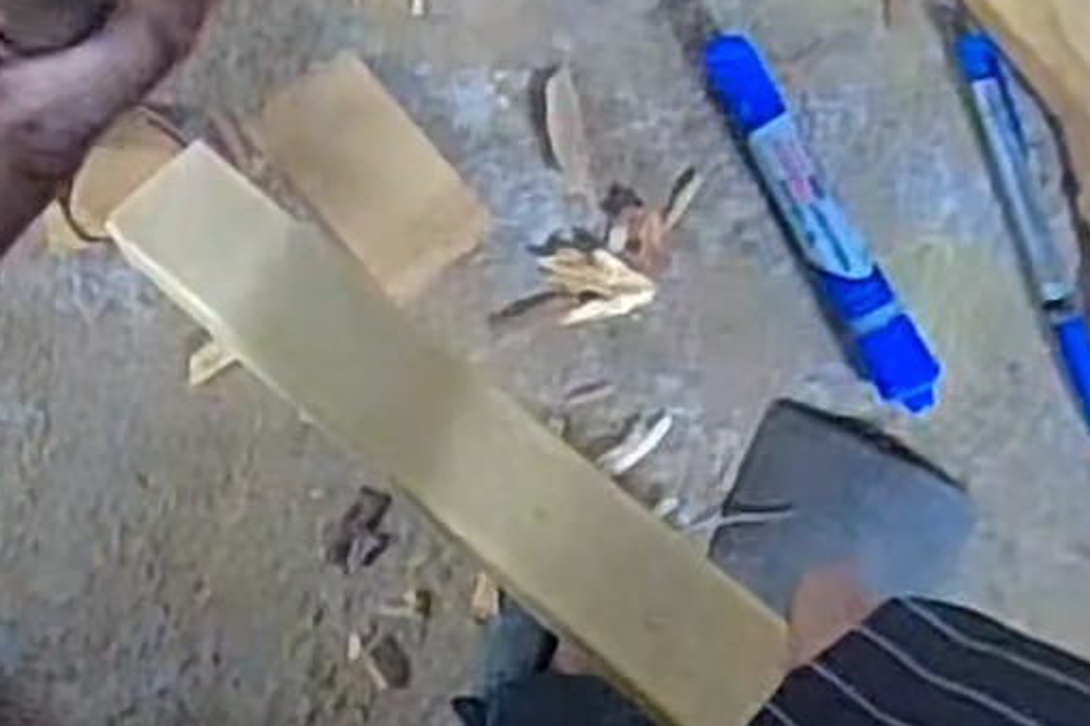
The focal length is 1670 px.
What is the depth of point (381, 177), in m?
0.523
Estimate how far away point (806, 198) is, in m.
0.538
